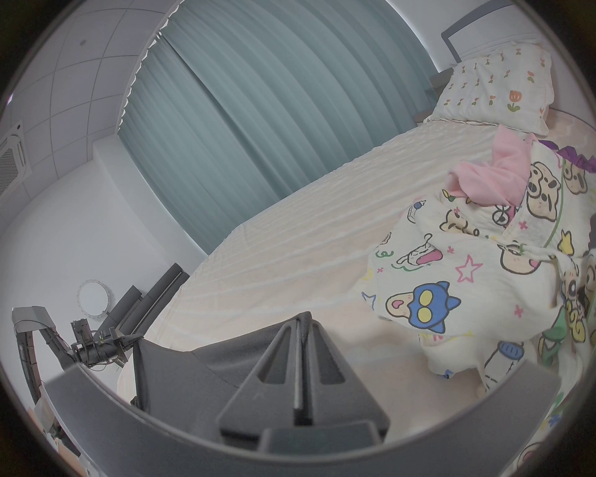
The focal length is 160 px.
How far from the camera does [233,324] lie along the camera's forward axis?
28.5cm

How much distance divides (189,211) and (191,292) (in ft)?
5.448

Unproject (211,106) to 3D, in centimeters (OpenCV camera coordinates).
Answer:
(-77.3, -118.5, 107.8)

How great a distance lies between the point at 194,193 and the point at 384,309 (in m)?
2.161

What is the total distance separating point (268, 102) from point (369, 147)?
0.865 metres

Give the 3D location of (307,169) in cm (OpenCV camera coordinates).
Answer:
(8.4, -57.9, 128.2)

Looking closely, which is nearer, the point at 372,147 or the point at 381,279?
the point at 381,279

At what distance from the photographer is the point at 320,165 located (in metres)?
1.243

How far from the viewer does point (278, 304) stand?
10.36 inches

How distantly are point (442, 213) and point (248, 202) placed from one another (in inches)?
66.25

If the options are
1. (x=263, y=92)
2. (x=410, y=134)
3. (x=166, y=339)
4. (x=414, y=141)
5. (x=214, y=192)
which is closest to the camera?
(x=166, y=339)

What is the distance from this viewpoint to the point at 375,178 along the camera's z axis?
0.441 metres

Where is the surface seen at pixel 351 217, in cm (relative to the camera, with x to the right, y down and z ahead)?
(12.1, -4.6, 34.9)

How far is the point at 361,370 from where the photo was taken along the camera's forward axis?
0.385ft

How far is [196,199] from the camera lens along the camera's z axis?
69.05 inches

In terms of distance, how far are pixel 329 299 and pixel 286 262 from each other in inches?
6.83

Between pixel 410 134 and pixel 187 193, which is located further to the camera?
pixel 187 193

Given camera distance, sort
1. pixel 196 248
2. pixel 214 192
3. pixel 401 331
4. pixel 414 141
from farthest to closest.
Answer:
pixel 196 248, pixel 214 192, pixel 414 141, pixel 401 331

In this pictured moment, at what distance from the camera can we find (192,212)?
1898mm

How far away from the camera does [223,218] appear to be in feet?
6.084

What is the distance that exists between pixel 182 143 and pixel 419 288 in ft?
6.893

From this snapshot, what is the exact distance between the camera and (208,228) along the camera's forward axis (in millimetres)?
2020

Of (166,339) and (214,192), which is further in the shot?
(214,192)
